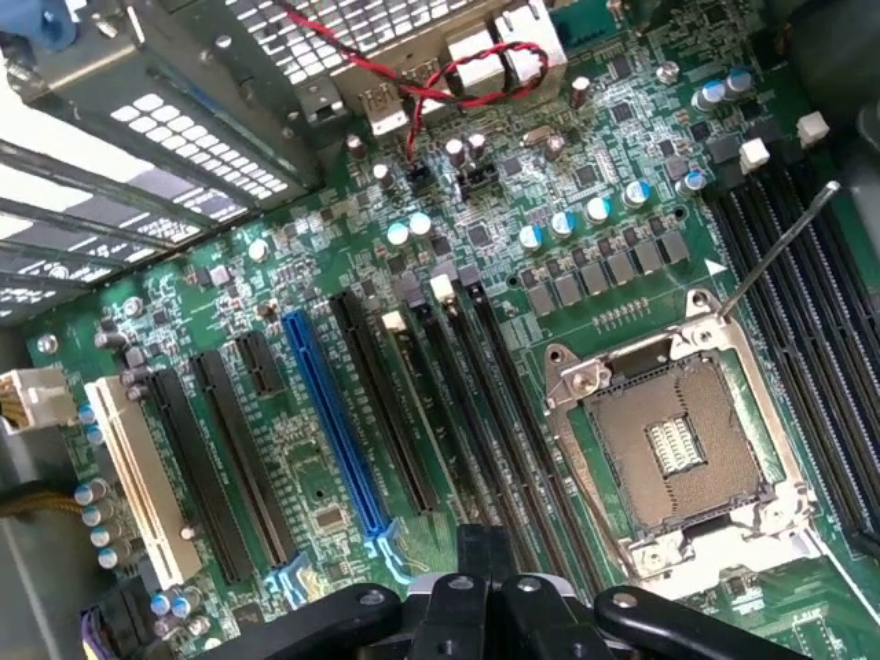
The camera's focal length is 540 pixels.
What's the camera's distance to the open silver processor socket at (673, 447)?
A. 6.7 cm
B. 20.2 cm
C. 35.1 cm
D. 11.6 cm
B

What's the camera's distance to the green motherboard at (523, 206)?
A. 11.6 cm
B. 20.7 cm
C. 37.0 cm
B

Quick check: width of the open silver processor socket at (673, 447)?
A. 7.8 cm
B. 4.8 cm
A

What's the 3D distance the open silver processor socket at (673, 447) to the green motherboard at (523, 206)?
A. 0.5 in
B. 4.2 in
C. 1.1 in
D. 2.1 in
B

